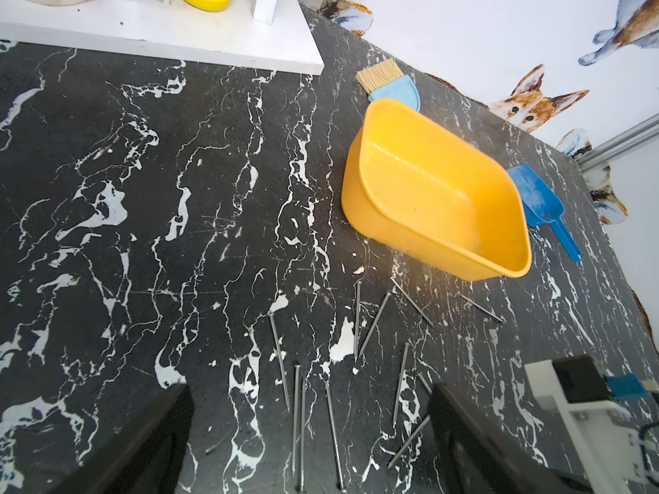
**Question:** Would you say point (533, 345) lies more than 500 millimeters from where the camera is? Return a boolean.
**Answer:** false

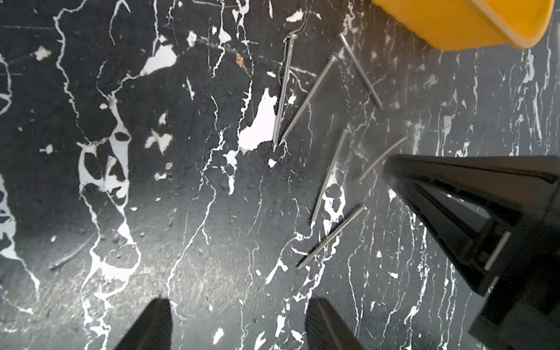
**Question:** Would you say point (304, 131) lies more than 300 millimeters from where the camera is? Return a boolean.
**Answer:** false

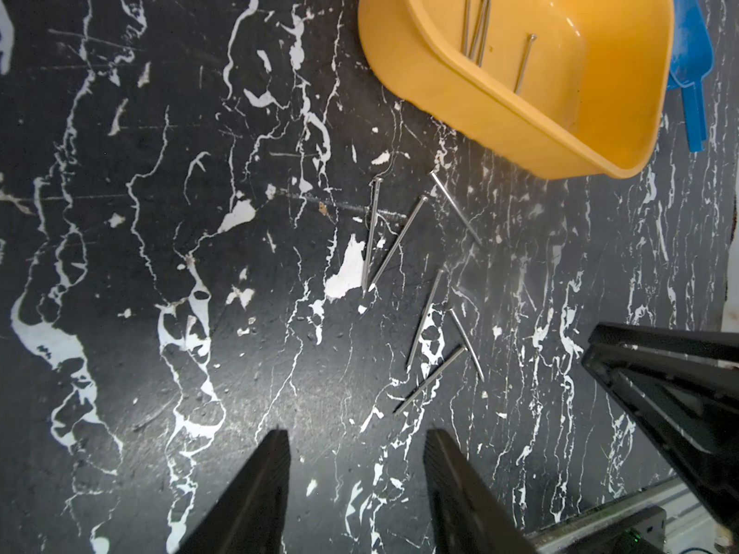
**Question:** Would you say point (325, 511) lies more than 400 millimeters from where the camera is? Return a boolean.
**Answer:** false

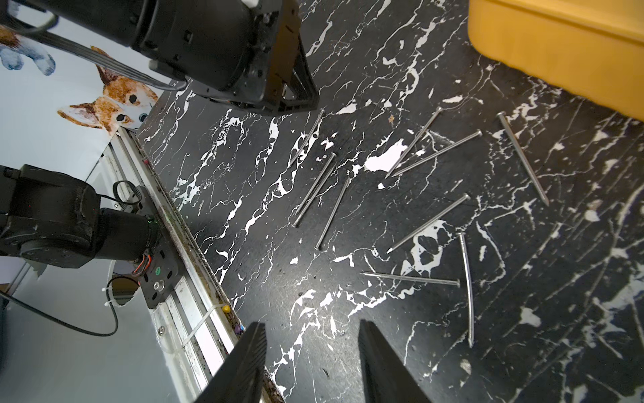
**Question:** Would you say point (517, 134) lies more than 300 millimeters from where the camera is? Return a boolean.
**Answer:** false

